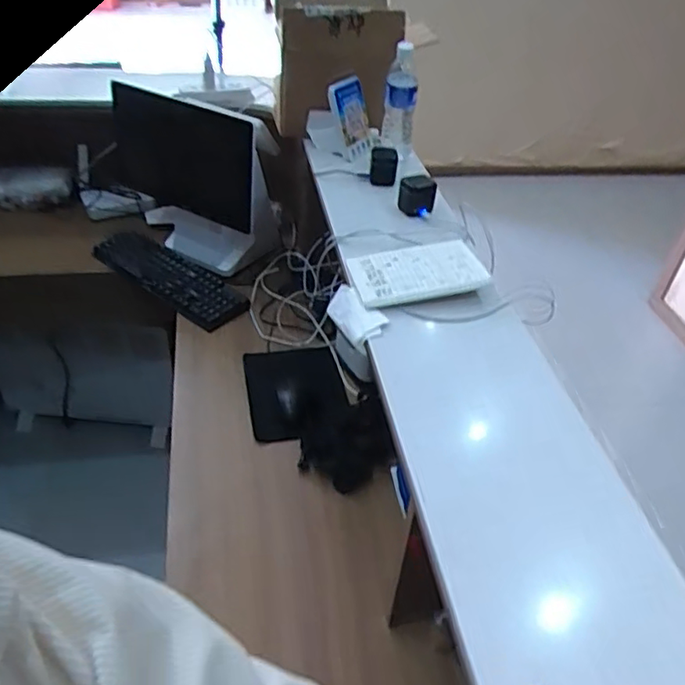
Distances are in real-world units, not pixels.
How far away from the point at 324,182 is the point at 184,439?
1.741ft

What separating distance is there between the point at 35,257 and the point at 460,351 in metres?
1.069

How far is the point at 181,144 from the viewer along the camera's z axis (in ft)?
4.223

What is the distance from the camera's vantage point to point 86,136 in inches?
55.47

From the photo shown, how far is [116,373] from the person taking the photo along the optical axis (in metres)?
1.743

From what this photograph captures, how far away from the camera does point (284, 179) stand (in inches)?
55.09

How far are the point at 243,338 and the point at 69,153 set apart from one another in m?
0.690

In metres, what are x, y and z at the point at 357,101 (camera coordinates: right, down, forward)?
(0.029, -0.463, 1.178)

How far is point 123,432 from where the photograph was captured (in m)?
2.055

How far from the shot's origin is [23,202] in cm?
151.2

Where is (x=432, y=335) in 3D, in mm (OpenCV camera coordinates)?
(122, -9, 835)

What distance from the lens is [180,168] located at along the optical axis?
1.366m

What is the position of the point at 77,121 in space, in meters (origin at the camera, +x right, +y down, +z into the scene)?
(-0.601, -0.500, 1.389)

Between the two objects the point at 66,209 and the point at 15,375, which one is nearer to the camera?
the point at 66,209

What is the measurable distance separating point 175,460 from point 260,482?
144 mm

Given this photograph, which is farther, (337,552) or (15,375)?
(15,375)

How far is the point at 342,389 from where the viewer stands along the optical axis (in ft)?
3.669

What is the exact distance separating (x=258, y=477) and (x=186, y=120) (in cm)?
71.0

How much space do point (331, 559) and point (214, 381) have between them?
1.258 ft

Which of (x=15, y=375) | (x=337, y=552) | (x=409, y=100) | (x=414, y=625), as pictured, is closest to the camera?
(x=414, y=625)

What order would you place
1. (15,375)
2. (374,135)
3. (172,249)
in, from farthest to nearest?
(15,375) → (172,249) → (374,135)

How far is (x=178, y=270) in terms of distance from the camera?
4.470 ft

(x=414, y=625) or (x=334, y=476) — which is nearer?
(x=414, y=625)
